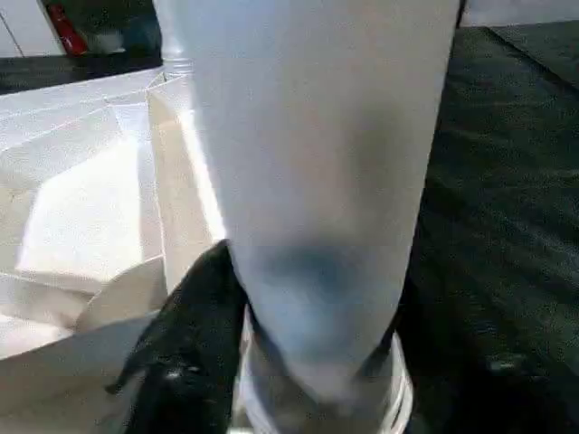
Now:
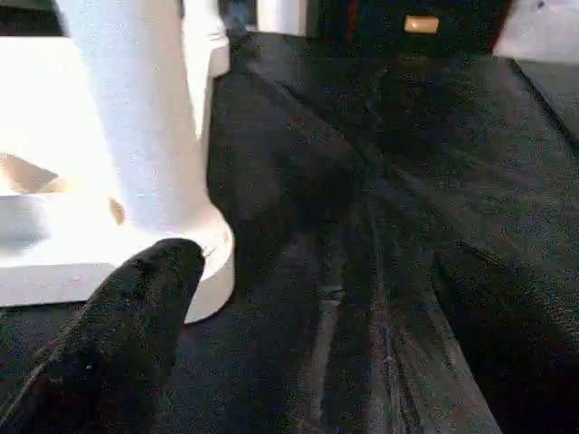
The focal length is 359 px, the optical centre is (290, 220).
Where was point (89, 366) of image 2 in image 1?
on the gripper
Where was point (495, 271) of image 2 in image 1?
on the gripper
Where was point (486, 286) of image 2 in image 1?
on the gripper
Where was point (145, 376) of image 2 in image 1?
on the gripper
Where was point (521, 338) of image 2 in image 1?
on the gripper
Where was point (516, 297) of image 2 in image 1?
on the gripper
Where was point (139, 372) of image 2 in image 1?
on the gripper
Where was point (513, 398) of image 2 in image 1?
on the gripper
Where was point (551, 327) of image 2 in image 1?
on the gripper
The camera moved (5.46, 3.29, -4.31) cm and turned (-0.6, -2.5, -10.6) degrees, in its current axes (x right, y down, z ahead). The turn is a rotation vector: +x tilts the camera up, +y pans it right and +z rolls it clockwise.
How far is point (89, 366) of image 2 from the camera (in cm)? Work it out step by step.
Same point in image 1: it moves with the camera, so can't triangulate
Estimated depth ≈ 6.0 cm
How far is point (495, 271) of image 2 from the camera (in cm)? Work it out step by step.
Same point in image 1: it moves with the camera, so can't triangulate
Estimated depth ≈ 7.5 cm
